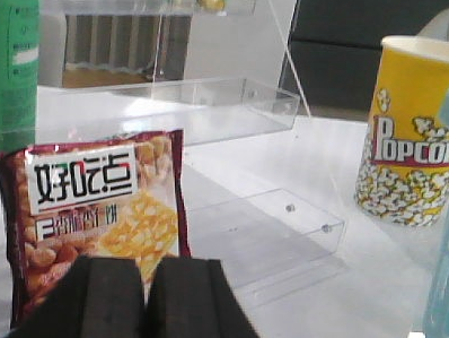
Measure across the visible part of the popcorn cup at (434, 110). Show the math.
Physical span: about 19.7 cm
Endpoints: (414, 225), (447, 41)
Apparent span = sqrt((447 - 414)^2 + (225 - 41)^2) = 187 px
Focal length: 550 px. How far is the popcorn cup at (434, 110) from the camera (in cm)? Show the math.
Depth = focal length * physical span / apparent span = 550 * 19.7 / 187 = 57.9 cm
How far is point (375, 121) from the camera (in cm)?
58.0
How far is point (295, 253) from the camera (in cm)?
51.8
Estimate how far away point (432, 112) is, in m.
0.531
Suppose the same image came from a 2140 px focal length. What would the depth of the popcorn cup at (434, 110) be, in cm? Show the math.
Depth = focal length * physical span / apparent span = 2140 * 19.7 / 187 = 225.4 cm
